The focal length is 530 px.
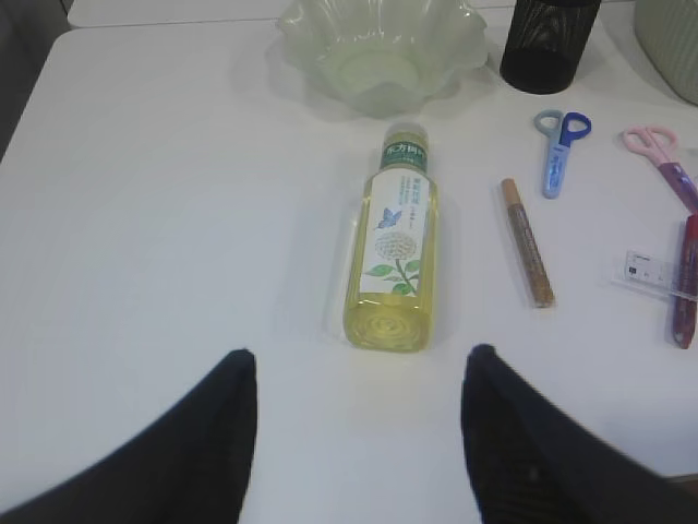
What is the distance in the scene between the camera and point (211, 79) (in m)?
0.59

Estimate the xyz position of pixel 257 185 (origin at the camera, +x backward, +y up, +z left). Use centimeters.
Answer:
(-49.0, 5.4, 8.4)

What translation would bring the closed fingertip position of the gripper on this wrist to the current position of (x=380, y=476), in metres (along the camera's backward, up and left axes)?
(-0.212, -0.111, -0.016)

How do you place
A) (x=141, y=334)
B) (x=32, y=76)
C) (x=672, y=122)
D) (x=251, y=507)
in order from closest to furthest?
(x=251, y=507), (x=141, y=334), (x=672, y=122), (x=32, y=76)

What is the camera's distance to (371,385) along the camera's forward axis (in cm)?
36.8

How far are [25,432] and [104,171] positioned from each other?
0.24 meters

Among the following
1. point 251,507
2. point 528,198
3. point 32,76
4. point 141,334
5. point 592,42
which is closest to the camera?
point 251,507

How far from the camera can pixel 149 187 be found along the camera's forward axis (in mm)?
489

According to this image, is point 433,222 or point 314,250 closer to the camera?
point 433,222

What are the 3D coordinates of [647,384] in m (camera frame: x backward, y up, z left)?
(-0.369, -0.096, -0.203)

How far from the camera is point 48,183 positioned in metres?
0.49

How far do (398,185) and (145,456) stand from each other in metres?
0.34

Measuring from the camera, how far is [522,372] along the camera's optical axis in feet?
1.23

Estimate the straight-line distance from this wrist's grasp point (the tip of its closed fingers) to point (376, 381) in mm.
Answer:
258

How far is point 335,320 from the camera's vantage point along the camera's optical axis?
1.314 ft

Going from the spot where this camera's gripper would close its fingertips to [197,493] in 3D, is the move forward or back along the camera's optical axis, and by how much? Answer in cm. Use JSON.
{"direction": "back", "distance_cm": 3.9}

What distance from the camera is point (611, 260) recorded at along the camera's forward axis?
0.43 meters

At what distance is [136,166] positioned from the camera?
506 millimetres

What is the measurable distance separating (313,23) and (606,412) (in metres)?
0.47

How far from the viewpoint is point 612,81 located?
0.59 m

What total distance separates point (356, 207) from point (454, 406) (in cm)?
19.1

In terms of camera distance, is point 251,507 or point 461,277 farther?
point 461,277

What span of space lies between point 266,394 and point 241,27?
0.48 metres

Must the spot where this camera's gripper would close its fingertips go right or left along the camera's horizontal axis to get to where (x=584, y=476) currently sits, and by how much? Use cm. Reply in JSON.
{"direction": "right", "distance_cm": 2.9}

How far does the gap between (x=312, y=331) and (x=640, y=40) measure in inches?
20.74

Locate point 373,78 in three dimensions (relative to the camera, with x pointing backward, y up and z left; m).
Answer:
(-0.590, 0.182, -0.026)

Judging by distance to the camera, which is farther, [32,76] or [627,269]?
[32,76]
